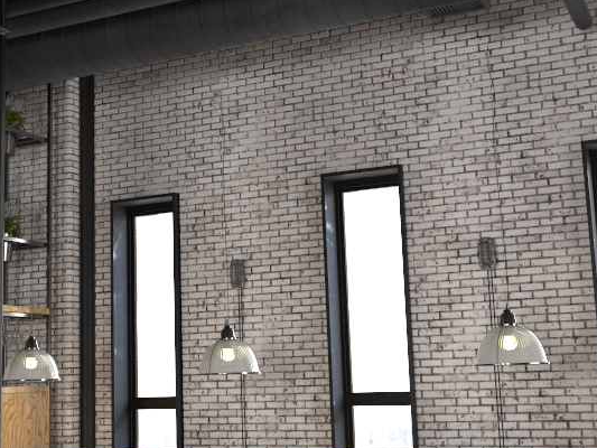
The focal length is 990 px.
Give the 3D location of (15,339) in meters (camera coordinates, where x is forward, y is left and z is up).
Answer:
(9.83, 2.84, -1.16)

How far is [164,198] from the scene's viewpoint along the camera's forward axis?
33.9 ft

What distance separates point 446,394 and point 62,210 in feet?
14.6

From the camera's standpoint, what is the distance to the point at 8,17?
8323 mm

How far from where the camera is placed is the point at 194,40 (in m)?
8.56

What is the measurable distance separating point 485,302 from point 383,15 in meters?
2.68

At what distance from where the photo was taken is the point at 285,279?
9625 mm

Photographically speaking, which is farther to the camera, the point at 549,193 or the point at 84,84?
the point at 84,84

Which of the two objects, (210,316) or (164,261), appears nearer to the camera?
(210,316)

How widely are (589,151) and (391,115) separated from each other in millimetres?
1809

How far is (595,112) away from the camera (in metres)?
8.65

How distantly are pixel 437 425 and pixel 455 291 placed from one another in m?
1.18

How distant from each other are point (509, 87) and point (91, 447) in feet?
18.1

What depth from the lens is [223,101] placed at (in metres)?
10.2

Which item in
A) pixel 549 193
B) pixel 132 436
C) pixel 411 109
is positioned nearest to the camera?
pixel 549 193

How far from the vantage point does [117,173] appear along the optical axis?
10.6 m

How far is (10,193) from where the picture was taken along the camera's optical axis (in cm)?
1077

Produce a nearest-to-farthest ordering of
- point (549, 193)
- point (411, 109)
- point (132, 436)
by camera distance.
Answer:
point (549, 193) < point (411, 109) < point (132, 436)

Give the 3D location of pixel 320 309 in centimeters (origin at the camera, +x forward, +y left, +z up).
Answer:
(943, -21, -81)

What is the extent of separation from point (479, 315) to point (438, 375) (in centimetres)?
65

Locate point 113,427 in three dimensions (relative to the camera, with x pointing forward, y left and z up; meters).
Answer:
(10.11, 1.89, -2.08)

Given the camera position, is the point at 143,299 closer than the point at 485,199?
No

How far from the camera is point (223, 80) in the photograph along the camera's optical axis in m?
10.2
